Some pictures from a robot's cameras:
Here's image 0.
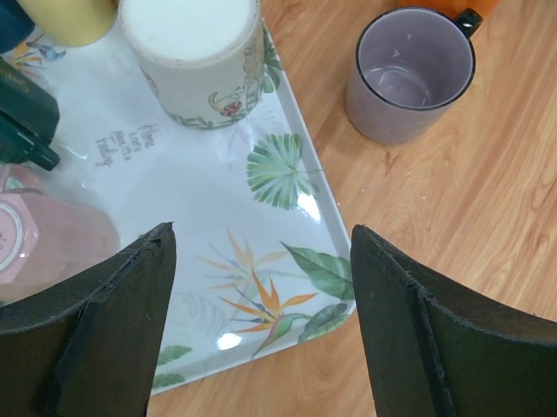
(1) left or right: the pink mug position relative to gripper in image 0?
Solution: Left.
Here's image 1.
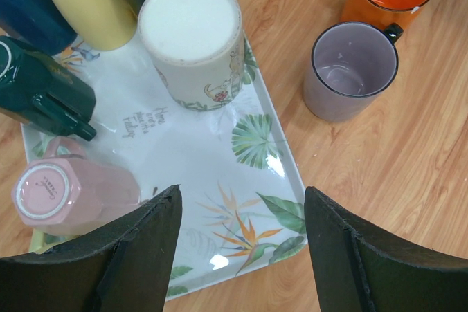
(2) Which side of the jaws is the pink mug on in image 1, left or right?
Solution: Left.
